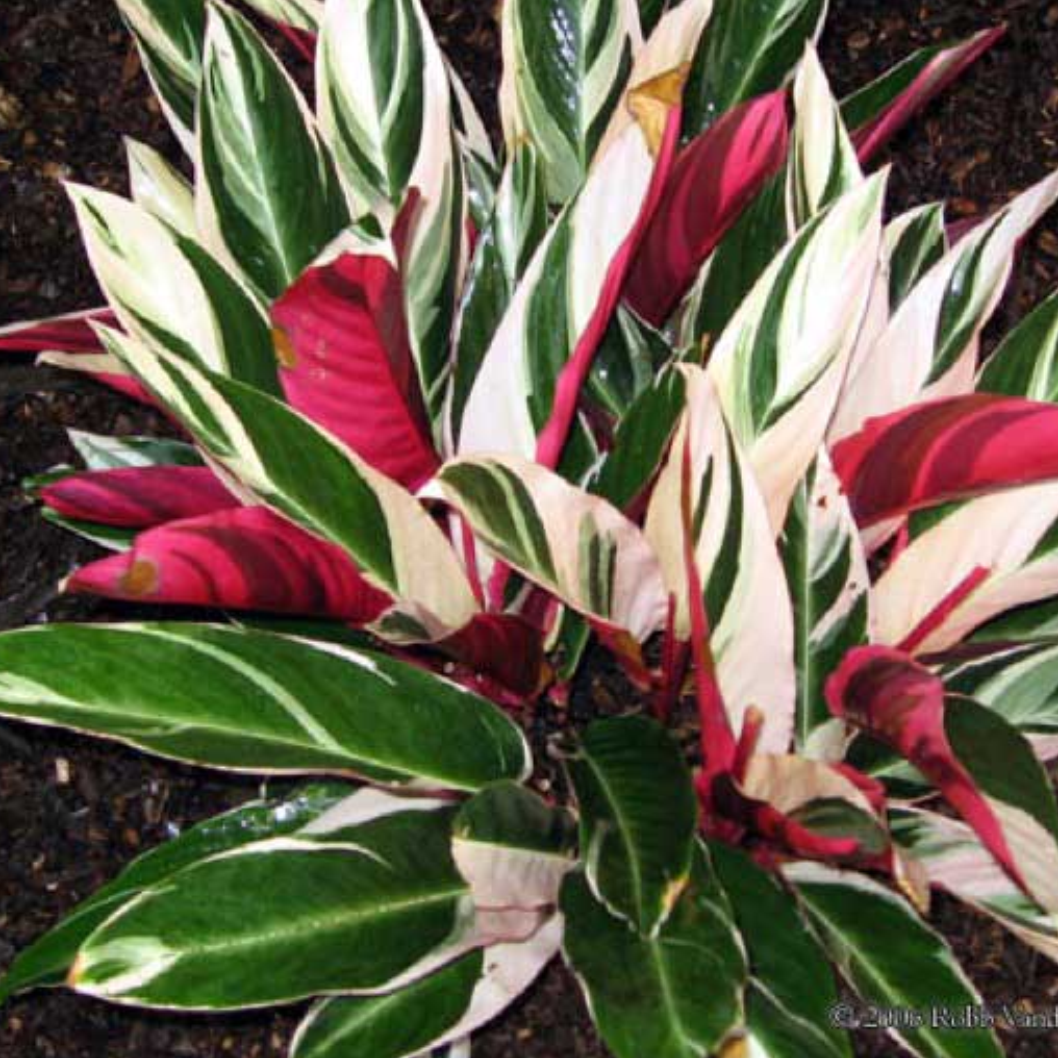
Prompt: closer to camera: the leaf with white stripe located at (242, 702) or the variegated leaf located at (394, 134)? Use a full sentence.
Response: Comparing how far the leaf with white stripe located at (242, 702) and the variegated leaf located at (394, 134) are from the camera, the nearer is the leaf with white stripe.

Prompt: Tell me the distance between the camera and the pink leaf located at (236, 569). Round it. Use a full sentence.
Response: The depth of the pink leaf located at (236, 569) is 106 centimetres.

